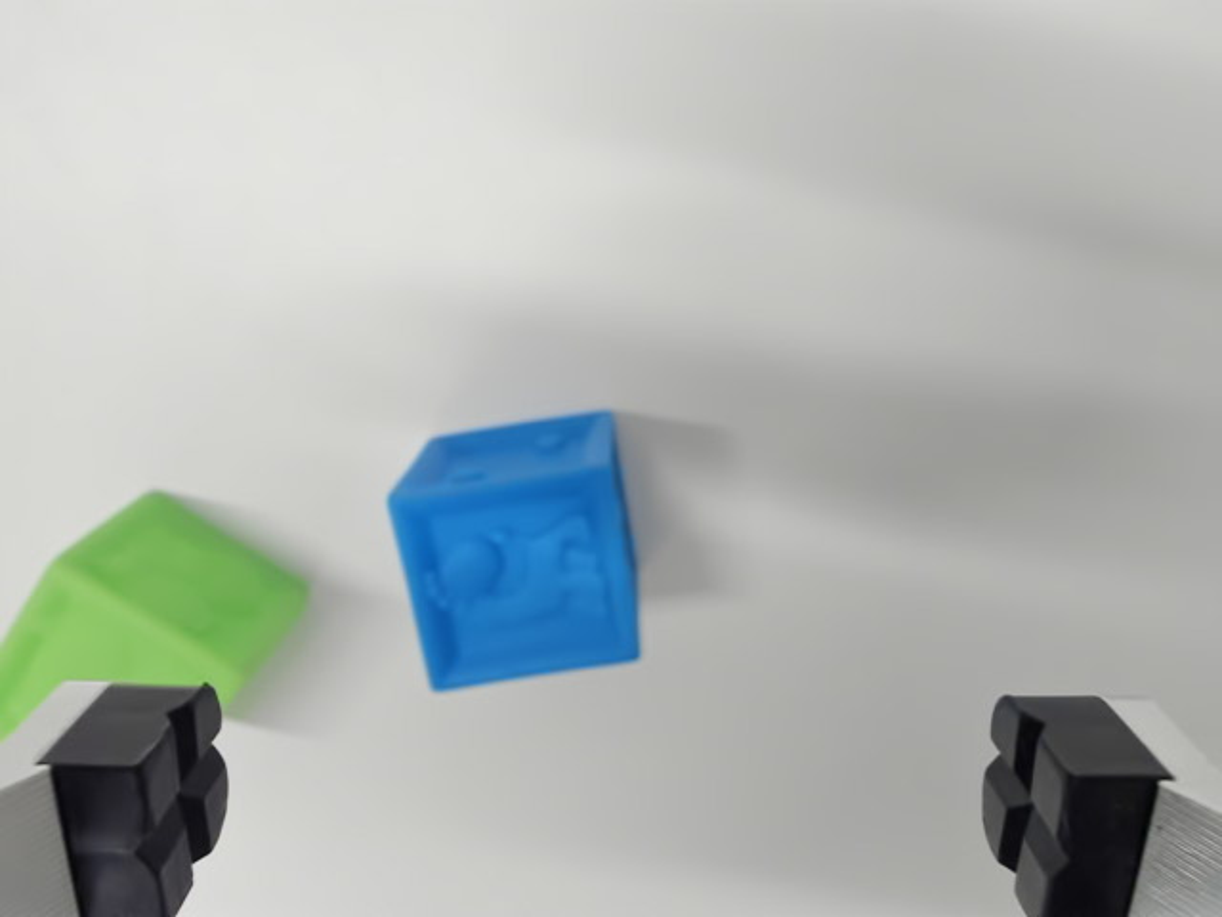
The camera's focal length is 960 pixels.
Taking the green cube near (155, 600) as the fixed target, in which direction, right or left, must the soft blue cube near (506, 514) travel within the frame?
left
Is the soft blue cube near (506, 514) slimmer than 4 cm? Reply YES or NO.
NO
